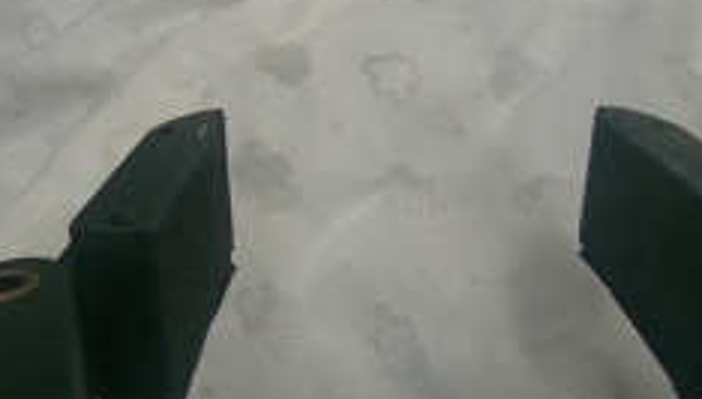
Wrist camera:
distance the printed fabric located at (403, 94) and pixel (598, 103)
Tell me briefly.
Around 1.8 inches.
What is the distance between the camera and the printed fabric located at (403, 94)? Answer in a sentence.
It's 6.5 inches away.
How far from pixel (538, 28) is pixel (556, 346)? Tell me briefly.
Close to 3.1 inches.
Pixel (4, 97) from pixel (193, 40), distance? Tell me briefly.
Around 2.7 inches, point to point.
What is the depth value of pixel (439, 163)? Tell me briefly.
Roughly 6.1 inches.
